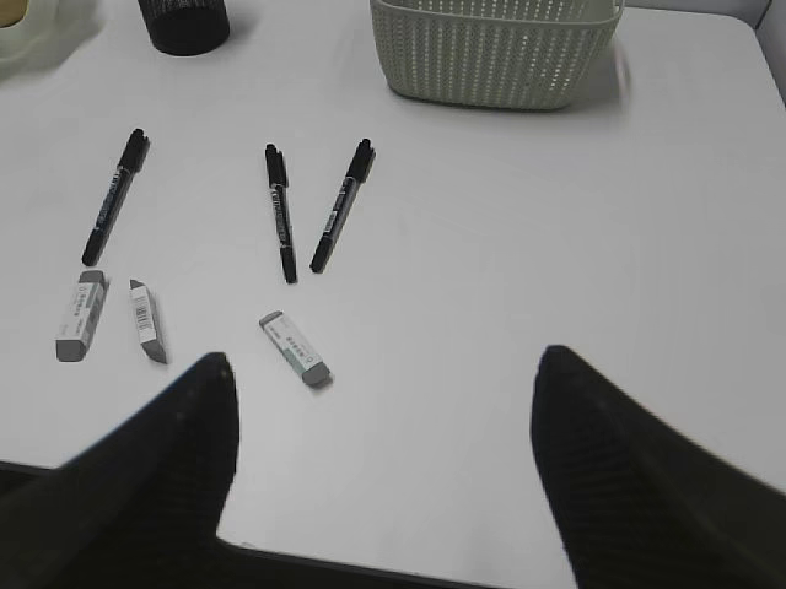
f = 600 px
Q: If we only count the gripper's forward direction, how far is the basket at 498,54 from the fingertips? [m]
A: 0.397 metres
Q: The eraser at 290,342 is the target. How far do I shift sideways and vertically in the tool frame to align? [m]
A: Left 0.057 metres, down 0.119 metres
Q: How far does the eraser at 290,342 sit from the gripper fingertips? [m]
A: 0.256 metres
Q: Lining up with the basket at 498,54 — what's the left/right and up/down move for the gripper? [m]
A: Right 0.092 metres, up 0.033 metres
